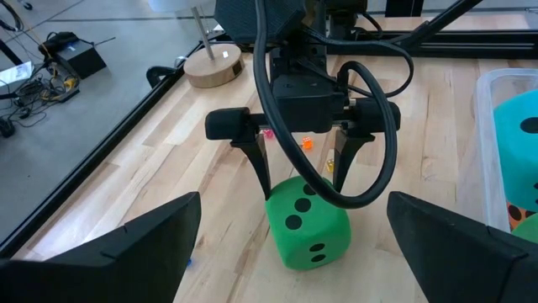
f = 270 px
Question: Cropping steadily from the right border, which object starts losing pixels first: the teal die near x=516, y=113 or the green die near x=311, y=228?
(A) the teal die
(B) the green die
Answer: (A) the teal die

Question: To shift the view from the teal die near x=516, y=113 toward the green die near x=311, y=228, should the camera pan right or left?
(A) right
(B) left
Answer: (B) left

